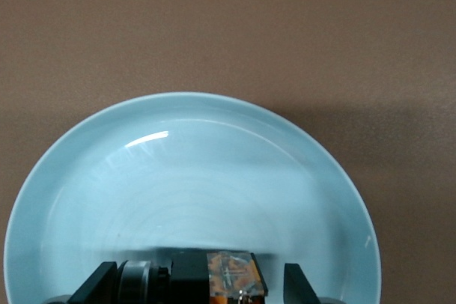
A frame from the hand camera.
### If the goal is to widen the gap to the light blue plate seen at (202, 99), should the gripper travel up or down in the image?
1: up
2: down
2

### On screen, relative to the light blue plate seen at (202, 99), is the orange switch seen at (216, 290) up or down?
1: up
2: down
2

